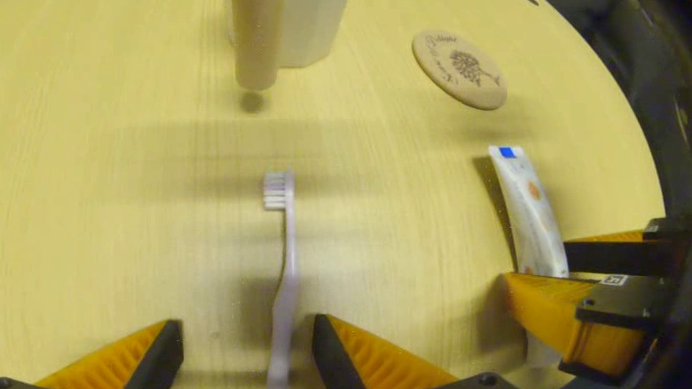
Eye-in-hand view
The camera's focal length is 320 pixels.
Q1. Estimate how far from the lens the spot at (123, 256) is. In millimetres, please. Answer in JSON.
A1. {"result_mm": 132}

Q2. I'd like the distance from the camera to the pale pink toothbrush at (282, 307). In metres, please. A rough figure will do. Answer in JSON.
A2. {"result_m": 0.15}

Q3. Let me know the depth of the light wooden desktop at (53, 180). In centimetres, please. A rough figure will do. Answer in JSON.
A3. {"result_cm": 13}

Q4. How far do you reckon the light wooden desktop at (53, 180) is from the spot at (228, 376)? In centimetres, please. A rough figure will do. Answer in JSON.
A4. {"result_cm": 17}

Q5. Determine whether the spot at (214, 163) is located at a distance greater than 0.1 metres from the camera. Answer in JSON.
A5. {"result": true}

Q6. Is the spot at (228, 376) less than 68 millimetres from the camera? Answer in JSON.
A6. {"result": false}

